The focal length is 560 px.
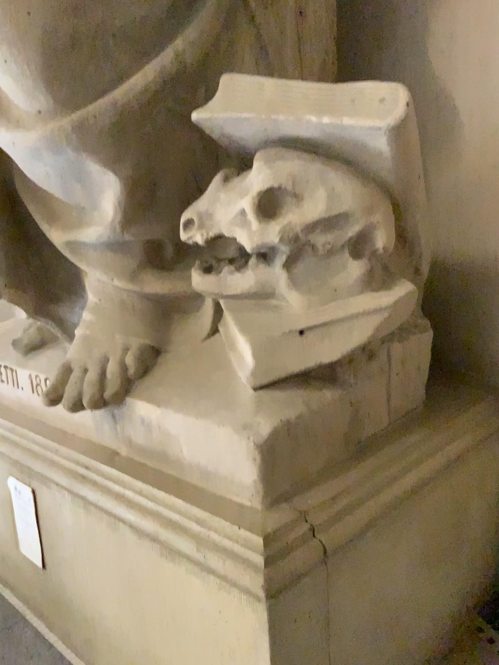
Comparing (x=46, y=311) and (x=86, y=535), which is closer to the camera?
(x=86, y=535)

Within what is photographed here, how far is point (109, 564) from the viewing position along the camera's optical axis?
3.62 ft

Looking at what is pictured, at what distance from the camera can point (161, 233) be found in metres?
1.22

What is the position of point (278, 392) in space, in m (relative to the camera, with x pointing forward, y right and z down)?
(0.98, 0.05, 0.11)

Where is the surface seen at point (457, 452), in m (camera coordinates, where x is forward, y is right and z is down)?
(1.22, 0.45, 0.27)

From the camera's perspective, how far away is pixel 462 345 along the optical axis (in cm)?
154

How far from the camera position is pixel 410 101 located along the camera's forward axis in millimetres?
1556

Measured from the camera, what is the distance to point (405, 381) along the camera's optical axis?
123cm

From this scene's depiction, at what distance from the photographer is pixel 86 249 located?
1.23 m

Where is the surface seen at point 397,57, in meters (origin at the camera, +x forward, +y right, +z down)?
(1.59, 0.42, -0.78)

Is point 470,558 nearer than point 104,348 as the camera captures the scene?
No

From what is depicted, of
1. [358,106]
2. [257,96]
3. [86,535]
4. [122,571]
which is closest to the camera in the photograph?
[358,106]

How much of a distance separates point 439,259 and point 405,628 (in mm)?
949

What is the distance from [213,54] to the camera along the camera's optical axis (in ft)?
3.97

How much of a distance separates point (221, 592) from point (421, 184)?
0.84 metres

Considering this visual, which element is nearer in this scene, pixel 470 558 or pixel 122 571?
pixel 122 571

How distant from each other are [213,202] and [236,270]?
0.46 feet

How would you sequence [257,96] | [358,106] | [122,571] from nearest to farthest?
[358,106] < [257,96] < [122,571]

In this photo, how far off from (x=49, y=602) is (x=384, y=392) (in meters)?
0.96

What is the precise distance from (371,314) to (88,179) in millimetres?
614

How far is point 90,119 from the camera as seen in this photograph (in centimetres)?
102

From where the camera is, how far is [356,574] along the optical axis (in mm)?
957

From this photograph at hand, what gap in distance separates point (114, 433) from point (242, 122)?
2.23 feet
